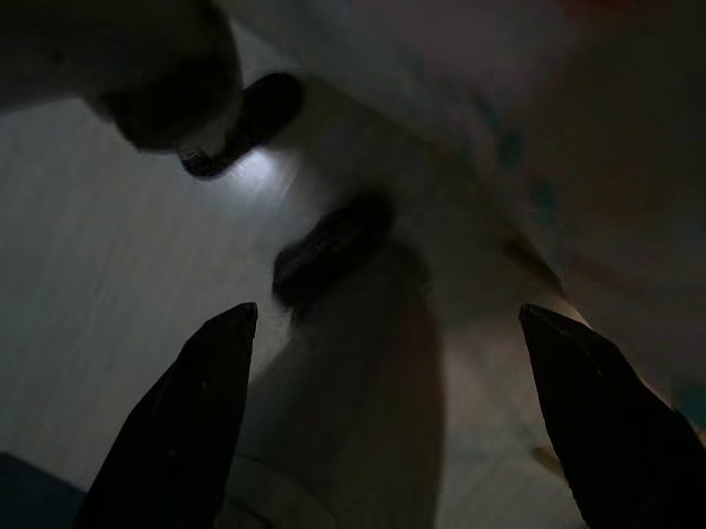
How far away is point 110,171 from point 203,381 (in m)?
0.600

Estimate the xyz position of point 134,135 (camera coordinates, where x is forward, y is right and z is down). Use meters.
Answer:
(0.258, -0.128, -0.073)

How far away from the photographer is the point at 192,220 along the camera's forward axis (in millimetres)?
606

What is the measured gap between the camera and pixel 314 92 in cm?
57.6

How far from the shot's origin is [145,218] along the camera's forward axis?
60.4cm

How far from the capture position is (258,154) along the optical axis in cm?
59.1

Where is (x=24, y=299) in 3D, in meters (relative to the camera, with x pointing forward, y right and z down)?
(0.630, -0.467, 0.056)

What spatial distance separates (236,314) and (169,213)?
21.64 inches

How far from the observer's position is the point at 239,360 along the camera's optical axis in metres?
0.101

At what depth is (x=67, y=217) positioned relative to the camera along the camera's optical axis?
1.976 ft

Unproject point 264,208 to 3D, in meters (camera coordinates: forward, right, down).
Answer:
(0.606, -0.121, -0.070)

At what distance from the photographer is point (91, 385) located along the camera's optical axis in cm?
66.5

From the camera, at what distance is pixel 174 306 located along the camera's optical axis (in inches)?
24.92

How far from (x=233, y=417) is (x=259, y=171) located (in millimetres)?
533

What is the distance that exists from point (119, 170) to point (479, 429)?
2.111 ft

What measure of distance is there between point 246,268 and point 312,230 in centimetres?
10.7

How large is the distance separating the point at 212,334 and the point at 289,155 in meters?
0.523

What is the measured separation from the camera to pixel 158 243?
2.007 feet
